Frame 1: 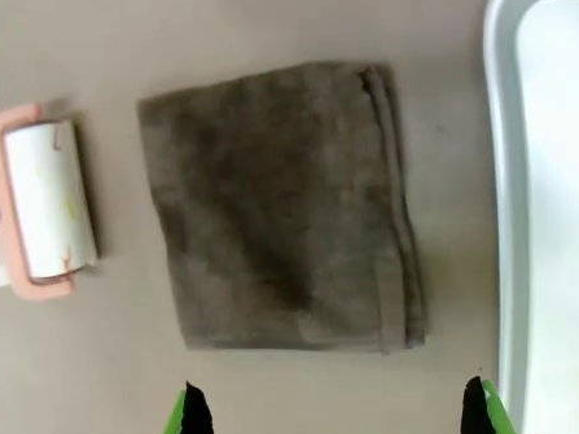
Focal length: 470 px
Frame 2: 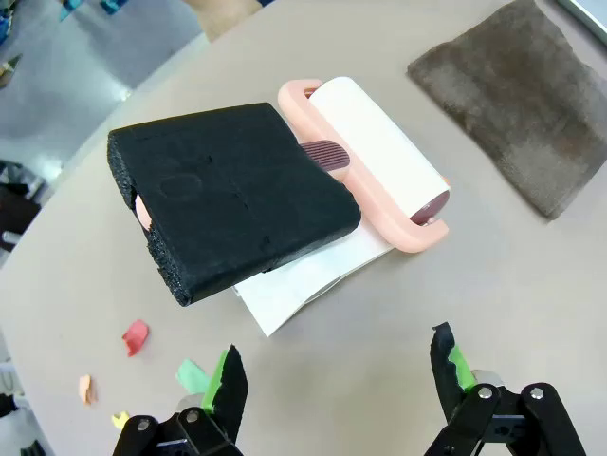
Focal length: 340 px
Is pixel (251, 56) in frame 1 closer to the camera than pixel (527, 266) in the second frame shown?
No
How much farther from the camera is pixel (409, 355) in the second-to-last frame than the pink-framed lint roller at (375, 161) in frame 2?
75 millimetres
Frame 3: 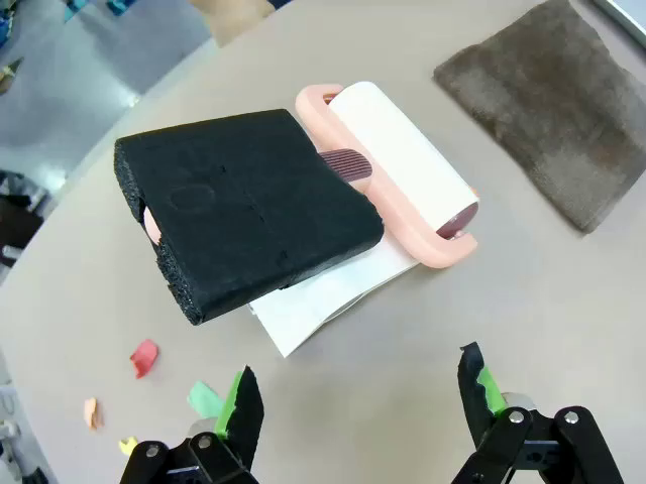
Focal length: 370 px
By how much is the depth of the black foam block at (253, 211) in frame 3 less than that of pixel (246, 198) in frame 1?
142 millimetres
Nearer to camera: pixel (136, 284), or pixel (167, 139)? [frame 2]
Pixel (167, 139)
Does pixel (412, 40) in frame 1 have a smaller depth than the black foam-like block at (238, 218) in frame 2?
No
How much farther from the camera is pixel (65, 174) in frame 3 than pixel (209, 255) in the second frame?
1303 millimetres
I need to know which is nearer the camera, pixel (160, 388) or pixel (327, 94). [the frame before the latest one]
Pixel (327, 94)
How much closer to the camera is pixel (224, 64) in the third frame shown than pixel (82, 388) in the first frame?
95 millimetres
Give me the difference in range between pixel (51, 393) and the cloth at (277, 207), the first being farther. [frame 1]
Approx. 156 millimetres
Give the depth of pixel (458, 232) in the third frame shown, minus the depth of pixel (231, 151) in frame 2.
64 millimetres
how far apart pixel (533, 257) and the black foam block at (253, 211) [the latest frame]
Approx. 194 millimetres
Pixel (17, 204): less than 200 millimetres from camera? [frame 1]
No
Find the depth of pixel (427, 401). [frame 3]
Approx. 221 millimetres
